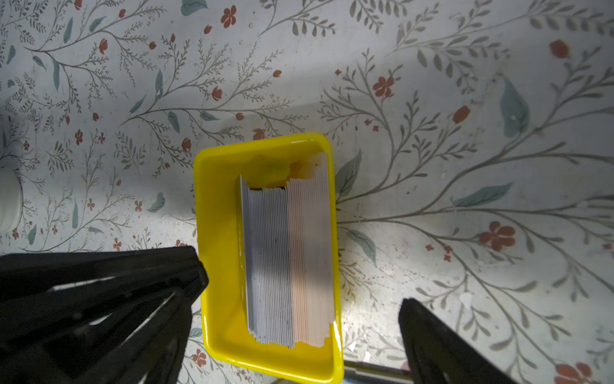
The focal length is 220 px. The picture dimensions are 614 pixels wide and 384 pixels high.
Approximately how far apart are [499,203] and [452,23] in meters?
0.10

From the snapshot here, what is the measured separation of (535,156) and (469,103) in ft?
0.14

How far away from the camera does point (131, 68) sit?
0.23 meters

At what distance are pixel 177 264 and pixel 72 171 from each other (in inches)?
10.99

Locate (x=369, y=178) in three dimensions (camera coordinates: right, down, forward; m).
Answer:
(0.049, -0.006, 0.146)

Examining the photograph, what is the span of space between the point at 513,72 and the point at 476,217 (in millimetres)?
77

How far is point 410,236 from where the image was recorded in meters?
0.14

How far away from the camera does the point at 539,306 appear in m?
0.12

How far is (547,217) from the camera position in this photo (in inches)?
4.50

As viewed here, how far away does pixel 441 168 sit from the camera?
13.1 cm

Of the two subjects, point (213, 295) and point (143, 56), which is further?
point (143, 56)

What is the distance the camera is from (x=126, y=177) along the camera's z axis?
0.23m

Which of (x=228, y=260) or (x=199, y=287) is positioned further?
(x=228, y=260)

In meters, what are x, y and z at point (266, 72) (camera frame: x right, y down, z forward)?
(-0.024, -0.086, 0.172)

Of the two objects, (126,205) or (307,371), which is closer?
(307,371)

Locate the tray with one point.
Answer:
[216,233]

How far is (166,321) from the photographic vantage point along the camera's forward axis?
0.255ft

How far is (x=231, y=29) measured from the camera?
183 millimetres
